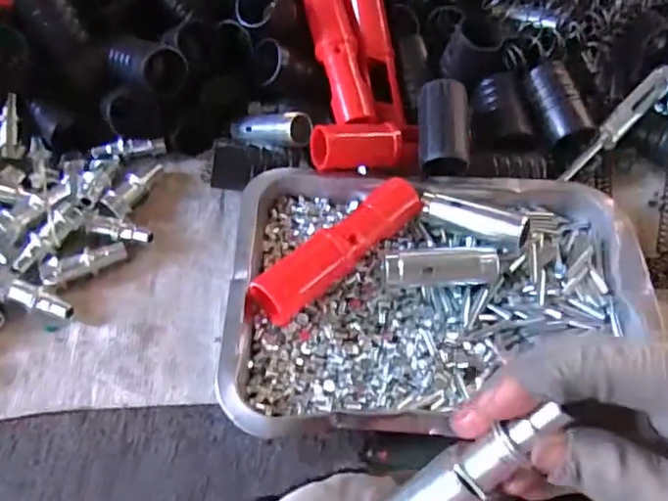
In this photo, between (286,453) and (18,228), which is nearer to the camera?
(286,453)

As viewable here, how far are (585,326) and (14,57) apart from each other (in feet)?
1.46

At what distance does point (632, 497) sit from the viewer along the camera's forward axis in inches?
7.21

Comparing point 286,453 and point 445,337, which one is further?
point 445,337

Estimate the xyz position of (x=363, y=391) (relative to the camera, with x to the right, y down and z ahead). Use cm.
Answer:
(1.7, 8.1, 33.8)

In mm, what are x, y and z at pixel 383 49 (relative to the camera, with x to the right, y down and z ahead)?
(38, -154, 453)

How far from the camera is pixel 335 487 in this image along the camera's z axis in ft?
0.78

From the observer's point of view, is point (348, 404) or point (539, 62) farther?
point (539, 62)

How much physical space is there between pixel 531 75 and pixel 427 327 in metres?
0.21

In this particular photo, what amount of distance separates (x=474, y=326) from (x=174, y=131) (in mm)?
258

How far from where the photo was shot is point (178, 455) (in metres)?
0.33

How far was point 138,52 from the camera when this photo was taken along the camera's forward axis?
0.43 m

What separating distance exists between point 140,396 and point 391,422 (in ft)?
0.48

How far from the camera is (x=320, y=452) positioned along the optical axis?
0.33 metres

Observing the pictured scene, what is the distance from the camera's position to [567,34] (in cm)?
44.6

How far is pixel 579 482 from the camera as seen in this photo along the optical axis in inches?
7.46

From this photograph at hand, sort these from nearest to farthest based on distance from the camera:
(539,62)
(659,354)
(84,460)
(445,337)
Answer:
1. (659,354)
2. (84,460)
3. (445,337)
4. (539,62)

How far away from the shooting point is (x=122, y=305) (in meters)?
0.38

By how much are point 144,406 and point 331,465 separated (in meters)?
0.11

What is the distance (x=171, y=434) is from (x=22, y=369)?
102mm

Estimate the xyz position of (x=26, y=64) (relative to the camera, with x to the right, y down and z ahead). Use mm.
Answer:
(-231, -140, 444)

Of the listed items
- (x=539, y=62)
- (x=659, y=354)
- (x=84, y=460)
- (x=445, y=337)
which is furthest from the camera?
(x=539, y=62)

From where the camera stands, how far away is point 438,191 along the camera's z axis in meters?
0.40
